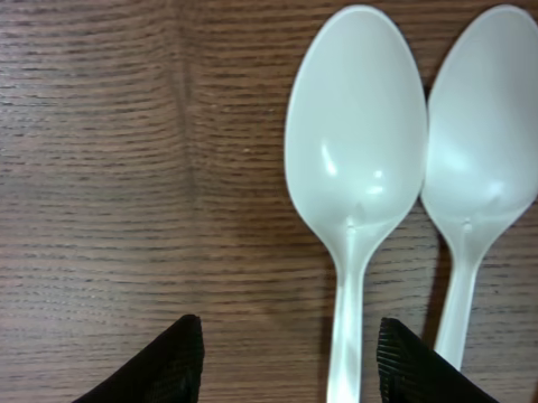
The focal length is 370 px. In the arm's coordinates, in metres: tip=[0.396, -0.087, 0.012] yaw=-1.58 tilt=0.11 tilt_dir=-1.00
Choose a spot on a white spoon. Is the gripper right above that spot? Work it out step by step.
White spoon: at (355, 127)
Going straight down, the gripper lands at: (282, 283)
Offset right in the image ≈ 0.020 m
Offset up in the image ≈ 0.051 m
Image right, in the arm's axes = (cos(yaw), sin(yaw)) = (cos(-1.58), sin(-1.58)) = (-0.009, -1.000)
Image up, in the arm's axes = (-sin(yaw), cos(yaw)) = (1.000, -0.009)
Move = offset right × image right + offset up × image up = 0.020 × (-0.009, -1.000) + 0.051 × (1.000, -0.009) = (0.051, -0.020) m
Goal = tip + move = (0.396, -0.087) + (0.051, -0.020) = (0.447, -0.107) m
Distance to move = √(0.051² + (-0.020)²) = 0.055 m
Lined up (within 0.02 m)? 0.055 ≥ 0.02, so no
